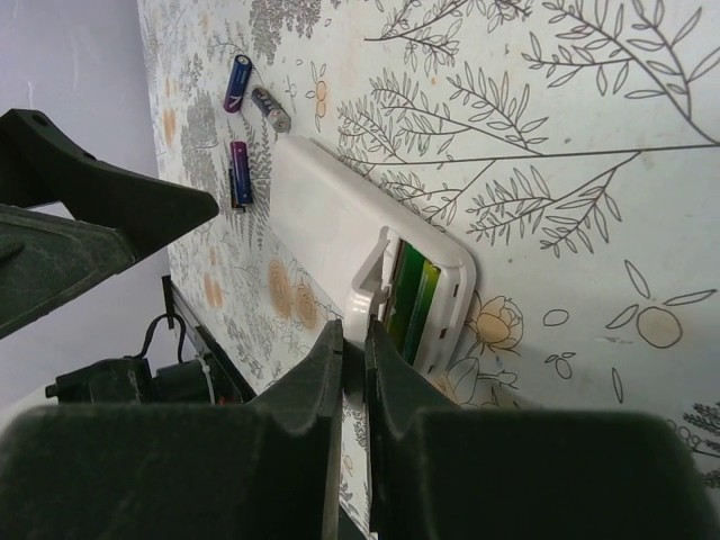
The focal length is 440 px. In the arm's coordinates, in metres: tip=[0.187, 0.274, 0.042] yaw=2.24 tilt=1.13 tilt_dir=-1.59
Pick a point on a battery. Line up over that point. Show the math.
Battery: pixel (241, 64)
Where the gripper would land: (427, 315)
Error right in the image ≈ -0.171 m
Error up in the image ≈ 0.112 m
Image right, in the arm's axes = (cos(yaw), sin(yaw)) = (cos(2.24), sin(2.24)) = (-0.620, 0.784)
Image up, in the arm's axes = (-sin(yaw), cos(yaw)) = (-0.784, -0.620)
Move = error right × image right + error up × image up = -0.171 × (-0.620, 0.784) + 0.112 × (-0.784, -0.620) = (0.018, -0.204) m
New position = tip + move = (0.187, 0.274) + (0.018, -0.204) = (0.205, 0.070) m
Distance to move = √(0.018² + (-0.204)²) = 0.205 m
Already lined up (within 0.02 m)? 0.205 ≥ 0.02, so no
